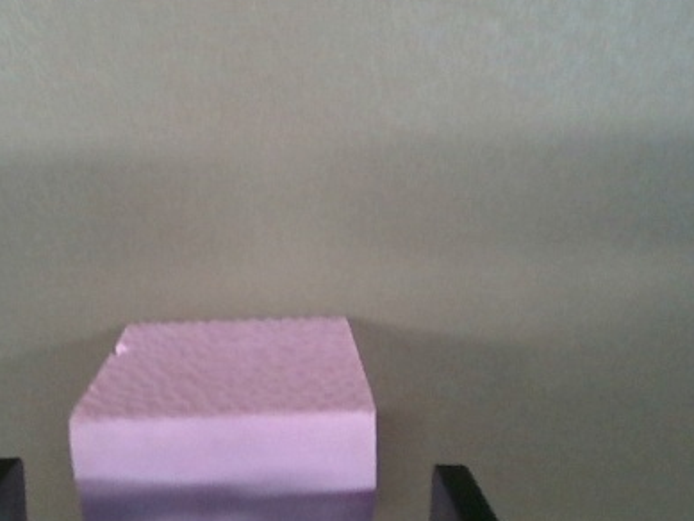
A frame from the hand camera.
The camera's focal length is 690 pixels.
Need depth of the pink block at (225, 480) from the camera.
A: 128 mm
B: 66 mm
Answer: A
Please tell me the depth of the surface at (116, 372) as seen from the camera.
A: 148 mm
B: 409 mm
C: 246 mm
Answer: A
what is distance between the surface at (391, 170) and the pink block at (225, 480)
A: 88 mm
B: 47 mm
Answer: A
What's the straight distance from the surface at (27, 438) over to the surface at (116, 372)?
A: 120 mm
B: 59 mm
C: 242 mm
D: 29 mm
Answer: B
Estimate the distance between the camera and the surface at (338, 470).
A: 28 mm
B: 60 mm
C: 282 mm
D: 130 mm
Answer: D
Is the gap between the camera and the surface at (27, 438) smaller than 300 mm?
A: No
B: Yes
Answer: B
